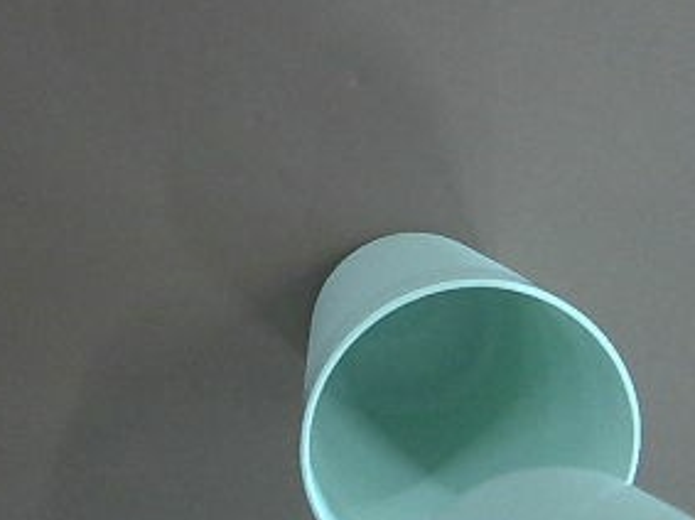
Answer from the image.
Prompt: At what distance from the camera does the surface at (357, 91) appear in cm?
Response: 31.4 cm

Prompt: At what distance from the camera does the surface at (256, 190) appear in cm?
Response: 31.8 cm

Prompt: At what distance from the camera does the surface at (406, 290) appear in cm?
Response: 25.6 cm

